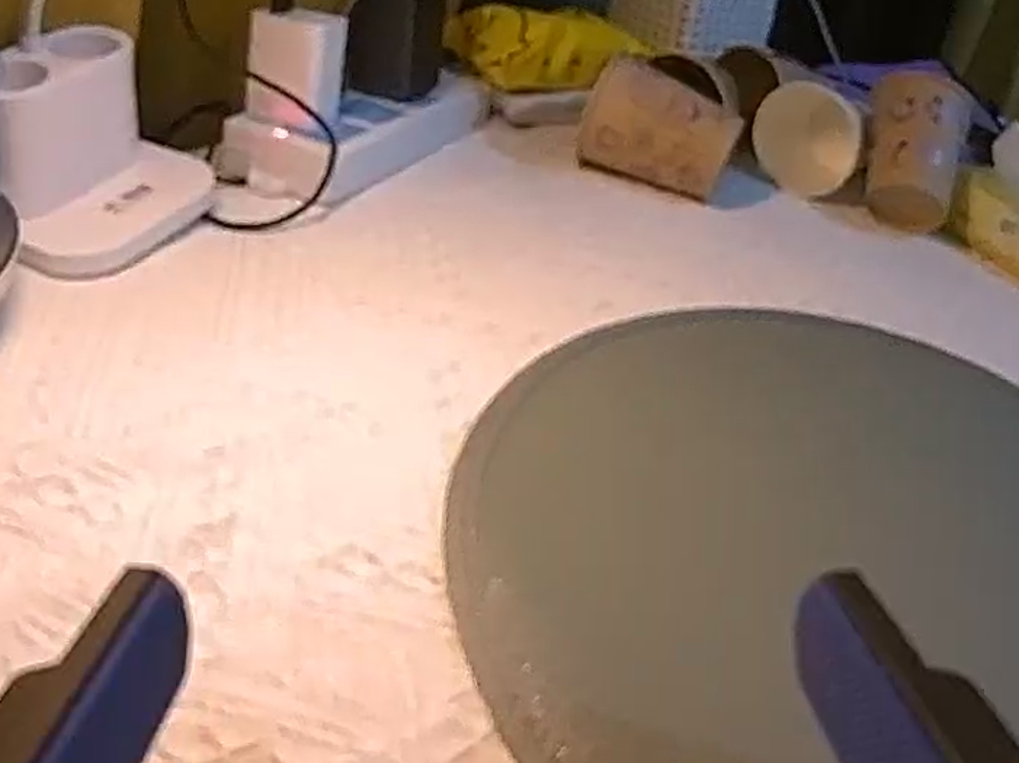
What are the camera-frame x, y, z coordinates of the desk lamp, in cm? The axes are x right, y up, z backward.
(-16.8, 5.3, -35.0)
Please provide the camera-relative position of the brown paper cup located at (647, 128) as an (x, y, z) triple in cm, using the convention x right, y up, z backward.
(9.1, 12.5, -48.3)
